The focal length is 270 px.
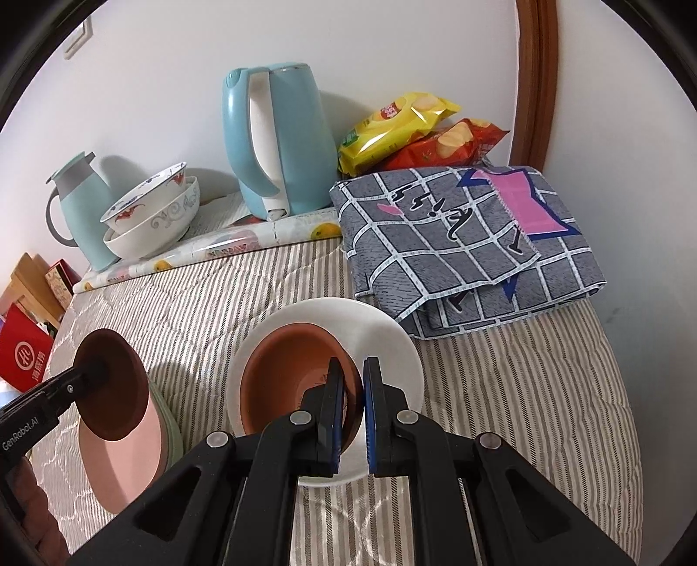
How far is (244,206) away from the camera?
1.300 feet

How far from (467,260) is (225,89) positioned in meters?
0.28

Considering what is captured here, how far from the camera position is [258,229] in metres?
0.30

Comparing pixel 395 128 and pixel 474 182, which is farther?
pixel 395 128

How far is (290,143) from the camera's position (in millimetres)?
264

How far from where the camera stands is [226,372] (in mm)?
221

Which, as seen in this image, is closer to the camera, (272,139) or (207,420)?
(207,420)

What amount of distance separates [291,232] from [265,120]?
13.5cm

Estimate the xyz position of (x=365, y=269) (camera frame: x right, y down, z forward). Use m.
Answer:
(0.009, -0.022, 0.216)

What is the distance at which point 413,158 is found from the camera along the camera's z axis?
0.996 feet

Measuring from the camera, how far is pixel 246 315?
0.26 meters

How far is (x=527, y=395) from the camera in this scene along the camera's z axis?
0.18 m

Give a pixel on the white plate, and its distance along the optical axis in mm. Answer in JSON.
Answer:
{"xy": [392, 344], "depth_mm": 167}

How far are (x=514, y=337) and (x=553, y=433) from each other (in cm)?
9.6

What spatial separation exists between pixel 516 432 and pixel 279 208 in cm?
33.7

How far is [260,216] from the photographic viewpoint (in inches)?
13.20

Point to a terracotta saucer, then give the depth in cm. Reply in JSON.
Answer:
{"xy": [288, 383], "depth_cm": 12.7}

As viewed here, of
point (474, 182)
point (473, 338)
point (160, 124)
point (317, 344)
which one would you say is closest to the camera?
point (317, 344)

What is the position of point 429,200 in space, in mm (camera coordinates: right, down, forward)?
(75, -96, 250)
